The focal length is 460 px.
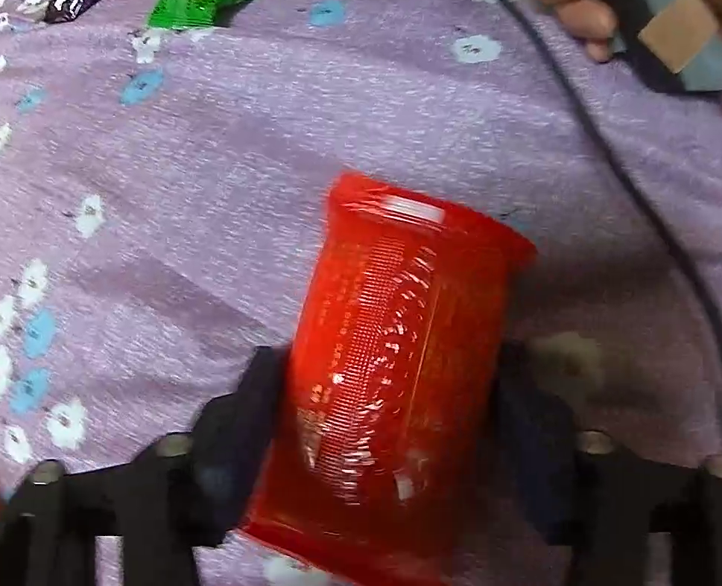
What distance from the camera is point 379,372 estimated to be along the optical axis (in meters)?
0.10

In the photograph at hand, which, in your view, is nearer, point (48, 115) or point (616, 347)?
point (616, 347)

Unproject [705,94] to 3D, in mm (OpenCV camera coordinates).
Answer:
(137, -74, 131)

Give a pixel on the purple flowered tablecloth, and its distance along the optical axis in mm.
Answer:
(270, 135), 157 mm

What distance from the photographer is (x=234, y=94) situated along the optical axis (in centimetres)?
16.8

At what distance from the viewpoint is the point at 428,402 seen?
0.10 metres

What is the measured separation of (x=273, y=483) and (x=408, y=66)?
147 millimetres

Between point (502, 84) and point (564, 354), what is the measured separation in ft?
0.32

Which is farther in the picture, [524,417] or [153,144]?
[153,144]

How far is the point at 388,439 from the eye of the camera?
9.3 cm

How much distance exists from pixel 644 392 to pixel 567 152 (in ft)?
0.26

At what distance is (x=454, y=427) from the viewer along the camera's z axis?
9.6 centimetres

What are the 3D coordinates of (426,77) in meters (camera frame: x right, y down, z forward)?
(0.024, -0.079, 0.154)

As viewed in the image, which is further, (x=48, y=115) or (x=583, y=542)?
(x=48, y=115)

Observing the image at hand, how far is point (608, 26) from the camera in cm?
12.4

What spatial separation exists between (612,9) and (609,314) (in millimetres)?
107

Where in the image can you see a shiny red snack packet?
(398,380)

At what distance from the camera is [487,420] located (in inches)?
4.40

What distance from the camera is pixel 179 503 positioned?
0.229 ft
